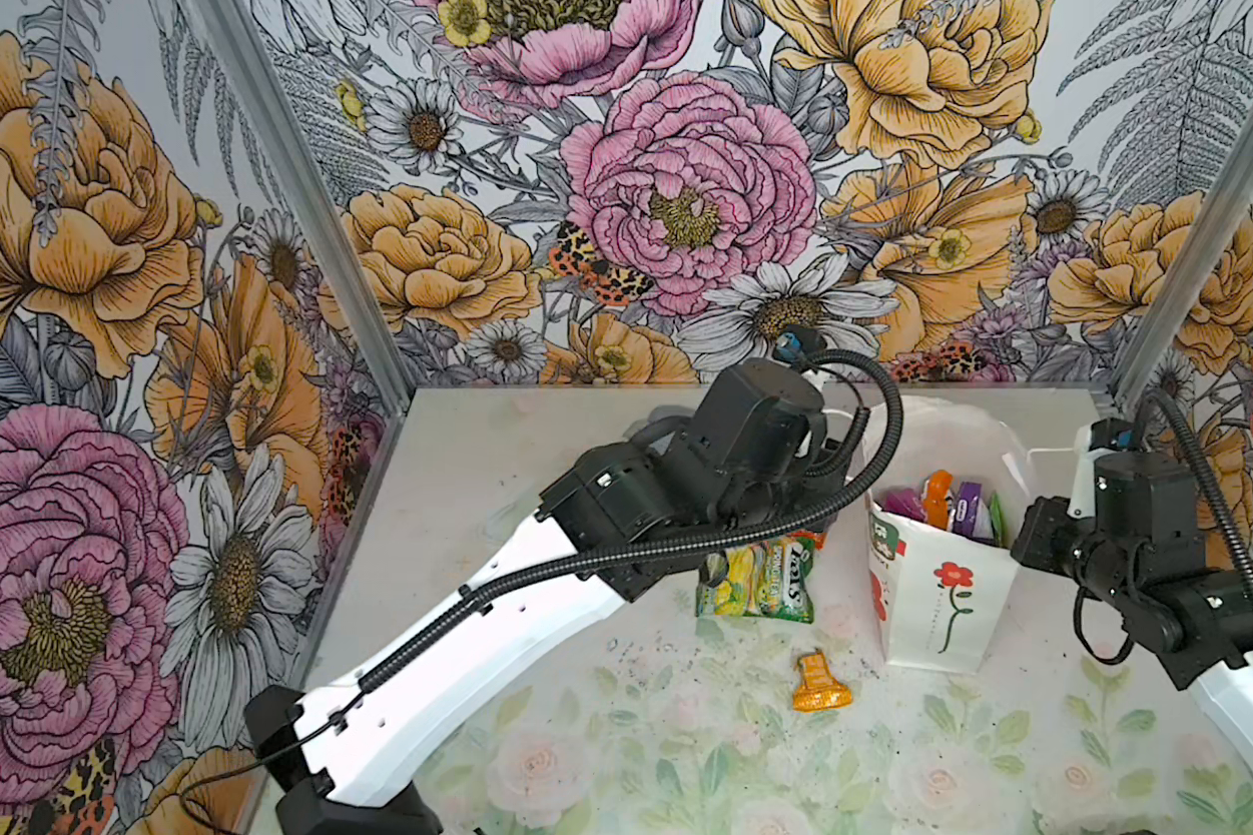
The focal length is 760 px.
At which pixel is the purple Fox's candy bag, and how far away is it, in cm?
(965, 505), 85.7 cm
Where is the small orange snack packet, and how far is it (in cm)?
(818, 691), 90.0 cm
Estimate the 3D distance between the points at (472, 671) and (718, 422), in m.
0.194
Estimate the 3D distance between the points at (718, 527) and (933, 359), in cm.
88.3
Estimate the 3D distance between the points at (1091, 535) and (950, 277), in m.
0.579
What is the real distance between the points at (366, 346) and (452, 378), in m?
0.140
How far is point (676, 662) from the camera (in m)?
0.931
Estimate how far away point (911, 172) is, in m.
0.993
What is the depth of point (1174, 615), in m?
0.517
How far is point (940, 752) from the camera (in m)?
0.870
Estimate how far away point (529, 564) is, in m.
0.411
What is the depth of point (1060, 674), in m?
0.929
